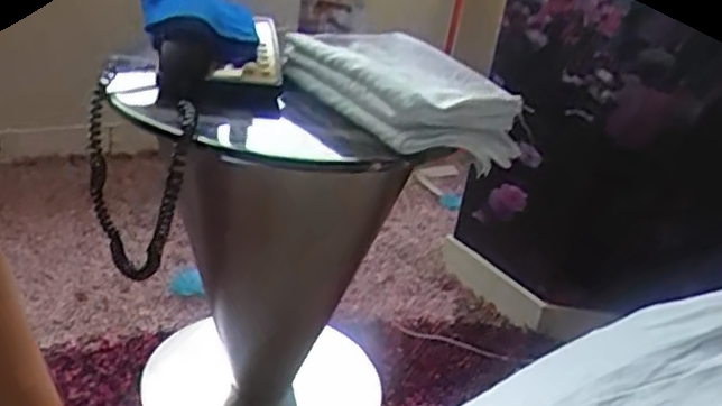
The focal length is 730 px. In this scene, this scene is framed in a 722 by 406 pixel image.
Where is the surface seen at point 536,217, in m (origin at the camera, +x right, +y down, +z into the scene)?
(0.275, 0.022, 1.144)

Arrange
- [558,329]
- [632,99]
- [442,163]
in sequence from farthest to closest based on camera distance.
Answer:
[442,163] → [558,329] → [632,99]

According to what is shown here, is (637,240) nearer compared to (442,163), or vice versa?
(637,240)

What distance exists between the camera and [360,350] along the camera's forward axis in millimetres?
1202

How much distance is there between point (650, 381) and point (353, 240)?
495 millimetres

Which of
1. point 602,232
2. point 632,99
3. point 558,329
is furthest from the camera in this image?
point 558,329

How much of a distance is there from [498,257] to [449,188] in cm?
31.5

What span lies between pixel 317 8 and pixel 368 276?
0.619 metres

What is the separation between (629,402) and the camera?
510 mm

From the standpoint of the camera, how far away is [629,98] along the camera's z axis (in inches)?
29.39

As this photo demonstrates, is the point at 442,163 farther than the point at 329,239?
Yes

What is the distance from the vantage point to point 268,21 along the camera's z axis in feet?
2.721

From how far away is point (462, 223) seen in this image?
1.294 meters

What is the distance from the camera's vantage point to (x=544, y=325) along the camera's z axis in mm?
1246

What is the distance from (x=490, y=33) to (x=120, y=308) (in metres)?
0.753

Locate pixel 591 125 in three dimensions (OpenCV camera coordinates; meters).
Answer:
(0.277, -0.094, 0.878)

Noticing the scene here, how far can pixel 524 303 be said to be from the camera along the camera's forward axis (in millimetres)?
1260

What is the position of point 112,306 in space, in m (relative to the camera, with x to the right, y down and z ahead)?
(-0.421, 0.176, 1.238)

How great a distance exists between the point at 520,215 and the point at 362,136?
0.505 meters

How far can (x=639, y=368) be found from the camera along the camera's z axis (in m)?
0.552

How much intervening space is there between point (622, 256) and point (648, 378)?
55.4 cm

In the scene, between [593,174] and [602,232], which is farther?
[602,232]

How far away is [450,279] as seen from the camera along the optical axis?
1.373 m
